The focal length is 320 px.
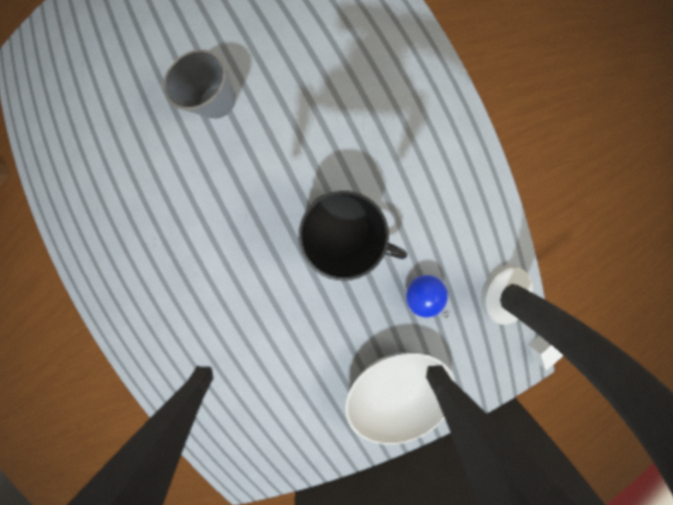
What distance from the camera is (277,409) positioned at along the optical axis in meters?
0.458

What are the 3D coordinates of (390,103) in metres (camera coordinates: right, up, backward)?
(0.072, 0.198, -0.391)

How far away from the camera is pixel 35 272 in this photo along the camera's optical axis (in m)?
1.229

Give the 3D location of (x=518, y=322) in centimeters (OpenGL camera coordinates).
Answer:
(30.2, -10.9, -46.2)

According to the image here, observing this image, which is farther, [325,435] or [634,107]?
[634,107]

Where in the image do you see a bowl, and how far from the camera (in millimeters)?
(394, 399), 465 millimeters

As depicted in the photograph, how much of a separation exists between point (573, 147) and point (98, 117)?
1911mm

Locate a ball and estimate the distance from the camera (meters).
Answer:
(426,296), 0.384 meters

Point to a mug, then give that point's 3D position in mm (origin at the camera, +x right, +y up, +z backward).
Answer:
(344,236), at (11, 21, -414)

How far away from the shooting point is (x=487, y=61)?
4.021ft

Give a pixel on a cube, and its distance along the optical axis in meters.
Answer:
[543,353], 0.433 meters

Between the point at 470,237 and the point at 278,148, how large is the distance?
28.8cm

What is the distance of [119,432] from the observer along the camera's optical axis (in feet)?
4.707

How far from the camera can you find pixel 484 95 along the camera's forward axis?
4.120ft

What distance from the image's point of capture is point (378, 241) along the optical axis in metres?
0.340

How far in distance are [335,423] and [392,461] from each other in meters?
0.469

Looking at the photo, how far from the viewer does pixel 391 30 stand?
0.371 meters

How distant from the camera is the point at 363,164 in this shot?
403mm

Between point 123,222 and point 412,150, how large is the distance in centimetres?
41.6

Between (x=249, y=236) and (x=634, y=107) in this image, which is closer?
(x=249, y=236)

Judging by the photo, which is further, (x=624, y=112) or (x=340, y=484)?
(x=624, y=112)

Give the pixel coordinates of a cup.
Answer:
[199,85]
